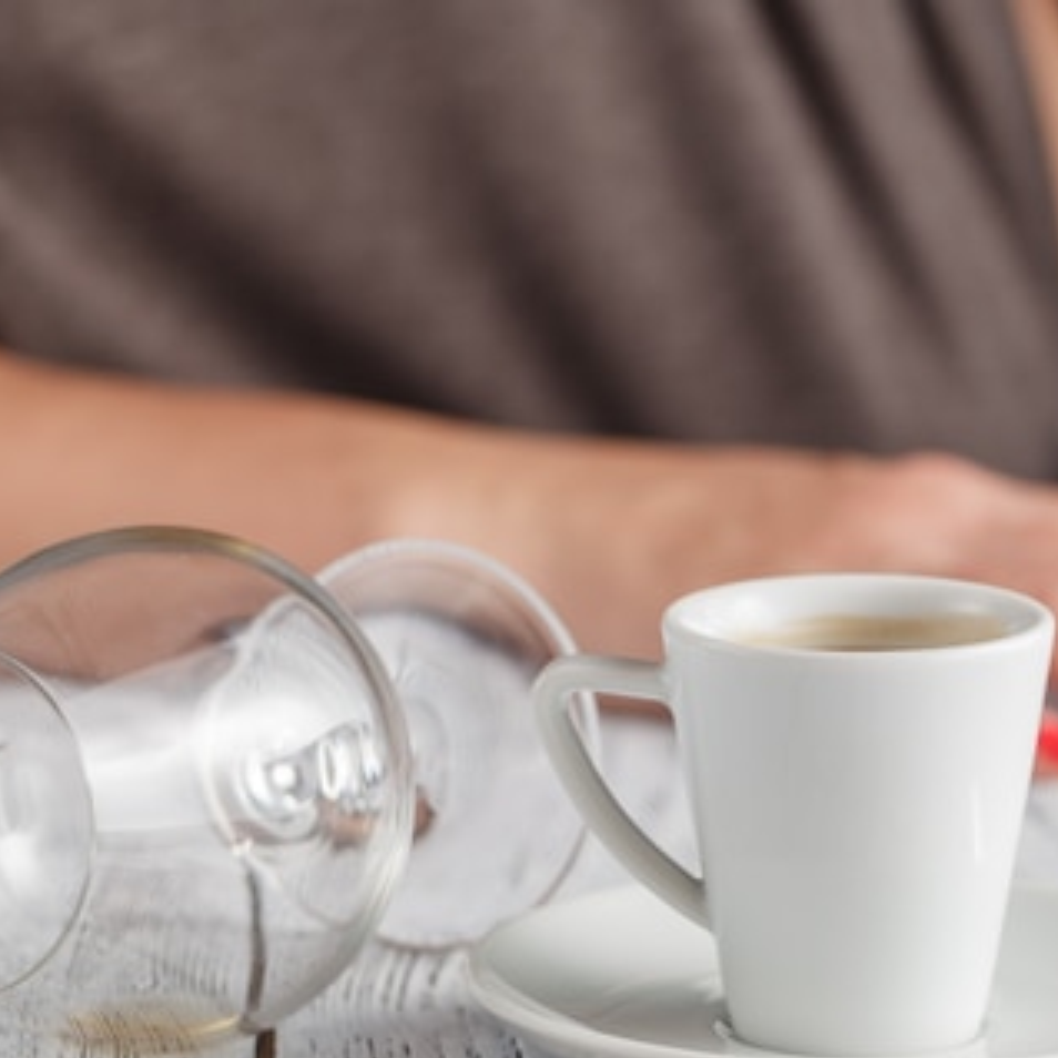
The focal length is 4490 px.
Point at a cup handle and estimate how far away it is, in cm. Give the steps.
Pixel: (590, 776)
Edges: (563, 657), (703, 926)
Apparent size = sqrt((703 - 563)**2 + (926 - 657)**2) = 303 px
Physical size ~ 4.9 cm
Depth = focal length * physical size / apparent size = 4490 * 4.9 / 303 = 72.6 cm
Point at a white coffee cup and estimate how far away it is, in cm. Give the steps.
Pixel: (836, 796)
Edges: (783, 583), (889, 1049)
Apparent size = sqrt((889 - 783)**2 + (1049 - 583)**2) = 478 px
Physical size ~ 7.4 cm
Depth = focal length * physical size / apparent size = 4490 * 7.4 / 478 = 69.5 cm
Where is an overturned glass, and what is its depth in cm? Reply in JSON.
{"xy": [187, 783], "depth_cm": 70.8}
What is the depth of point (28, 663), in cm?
71.1
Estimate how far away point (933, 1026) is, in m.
0.704
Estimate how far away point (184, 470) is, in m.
1.059
